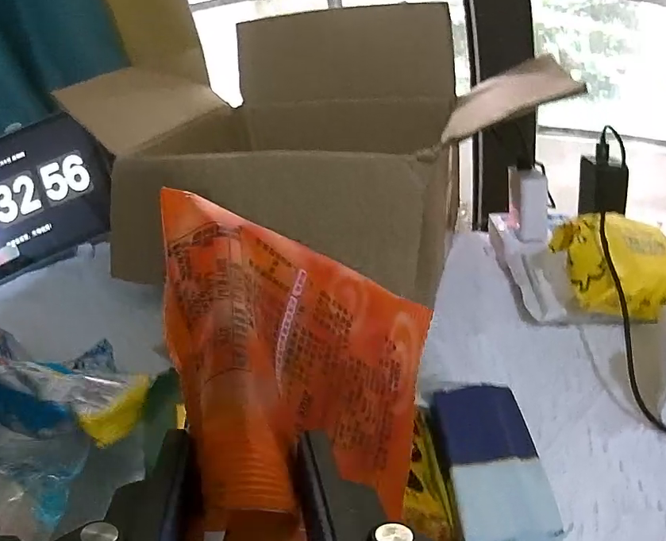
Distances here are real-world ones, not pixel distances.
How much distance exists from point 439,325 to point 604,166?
22.0 centimetres

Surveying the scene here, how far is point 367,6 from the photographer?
0.506 m

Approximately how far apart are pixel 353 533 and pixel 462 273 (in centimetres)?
37.4

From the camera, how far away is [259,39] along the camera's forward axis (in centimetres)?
55.3

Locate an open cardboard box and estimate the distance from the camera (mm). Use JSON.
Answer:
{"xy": [282, 200], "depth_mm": 341}

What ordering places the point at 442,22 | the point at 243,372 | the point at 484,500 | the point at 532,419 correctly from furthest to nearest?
the point at 442,22 > the point at 532,419 > the point at 484,500 > the point at 243,372

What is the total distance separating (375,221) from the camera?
0.324 m

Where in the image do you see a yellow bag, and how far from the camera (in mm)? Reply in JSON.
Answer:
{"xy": [624, 264], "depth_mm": 294}

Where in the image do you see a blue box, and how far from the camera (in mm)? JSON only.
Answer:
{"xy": [497, 462], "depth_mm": 223}

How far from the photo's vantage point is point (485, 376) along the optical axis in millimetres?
310

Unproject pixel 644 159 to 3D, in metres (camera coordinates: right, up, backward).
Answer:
(1.323, 0.481, -1.713)

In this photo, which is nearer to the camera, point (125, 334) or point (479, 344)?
point (479, 344)

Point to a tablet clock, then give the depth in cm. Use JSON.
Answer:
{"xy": [13, 208], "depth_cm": 49.3}

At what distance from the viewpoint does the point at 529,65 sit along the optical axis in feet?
1.383

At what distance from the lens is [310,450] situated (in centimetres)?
9.8

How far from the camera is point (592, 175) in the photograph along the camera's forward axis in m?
0.404

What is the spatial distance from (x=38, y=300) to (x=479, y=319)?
1.392 ft

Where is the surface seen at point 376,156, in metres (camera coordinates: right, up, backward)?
(0.030, 0.075, -0.319)

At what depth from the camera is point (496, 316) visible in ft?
1.210

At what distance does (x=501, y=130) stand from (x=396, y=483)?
1.546ft

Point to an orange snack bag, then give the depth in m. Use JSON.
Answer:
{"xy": [290, 351], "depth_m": 0.120}

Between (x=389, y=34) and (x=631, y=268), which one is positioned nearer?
(x=631, y=268)
